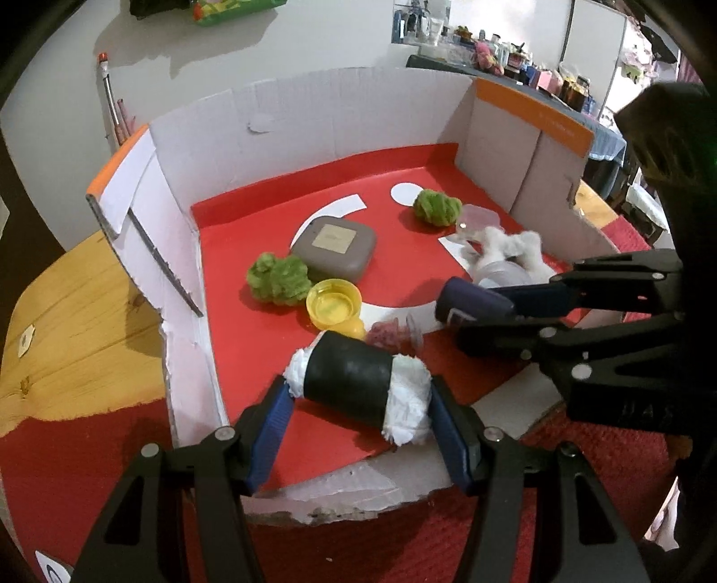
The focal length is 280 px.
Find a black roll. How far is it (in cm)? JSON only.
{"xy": [347, 377], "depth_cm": 10.4}
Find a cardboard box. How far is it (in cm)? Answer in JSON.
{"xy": [222, 180], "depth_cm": 17.2}
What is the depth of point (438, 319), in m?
0.141
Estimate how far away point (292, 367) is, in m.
0.107
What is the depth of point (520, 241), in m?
0.159
